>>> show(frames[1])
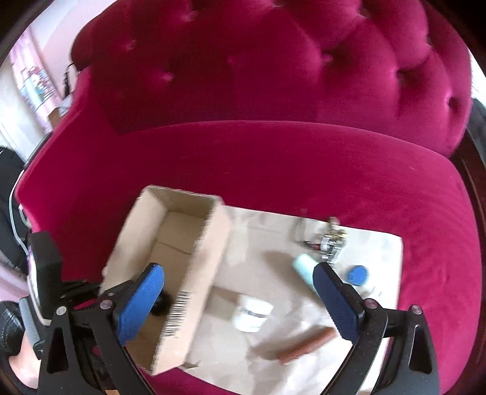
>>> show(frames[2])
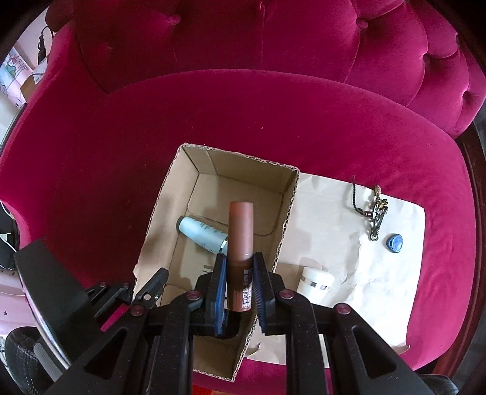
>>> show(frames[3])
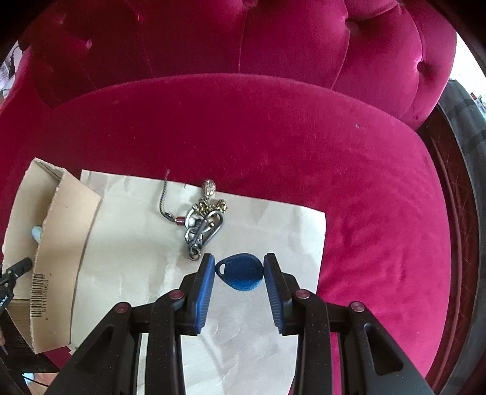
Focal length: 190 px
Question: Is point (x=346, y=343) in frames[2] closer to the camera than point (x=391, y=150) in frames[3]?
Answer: yep

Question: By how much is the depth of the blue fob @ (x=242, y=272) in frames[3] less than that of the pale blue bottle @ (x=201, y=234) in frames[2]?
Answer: 0.077 meters

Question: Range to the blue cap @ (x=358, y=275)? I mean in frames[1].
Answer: approx. 0.190 meters

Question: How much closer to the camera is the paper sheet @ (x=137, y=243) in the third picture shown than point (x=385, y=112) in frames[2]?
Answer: 0.073 meters

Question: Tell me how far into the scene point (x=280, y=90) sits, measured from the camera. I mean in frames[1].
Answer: approx. 0.296 meters

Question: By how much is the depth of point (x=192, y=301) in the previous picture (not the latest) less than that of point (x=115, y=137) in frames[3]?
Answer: 0.124 meters

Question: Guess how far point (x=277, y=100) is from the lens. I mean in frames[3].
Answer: approx. 0.219 meters

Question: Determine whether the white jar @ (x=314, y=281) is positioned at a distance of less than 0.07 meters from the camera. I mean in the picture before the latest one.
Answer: nope

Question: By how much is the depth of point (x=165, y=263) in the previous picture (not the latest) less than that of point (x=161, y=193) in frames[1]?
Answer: 0.034 meters

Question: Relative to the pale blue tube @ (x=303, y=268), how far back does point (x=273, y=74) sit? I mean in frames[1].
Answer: approx. 0.078 meters

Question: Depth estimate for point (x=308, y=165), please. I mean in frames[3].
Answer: approx. 0.184 meters

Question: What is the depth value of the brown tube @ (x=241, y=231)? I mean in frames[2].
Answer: approx. 0.110 meters

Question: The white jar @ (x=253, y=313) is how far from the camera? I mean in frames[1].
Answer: approx. 0.172 meters

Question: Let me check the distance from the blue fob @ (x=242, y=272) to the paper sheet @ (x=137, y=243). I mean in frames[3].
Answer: approx. 0.107 meters

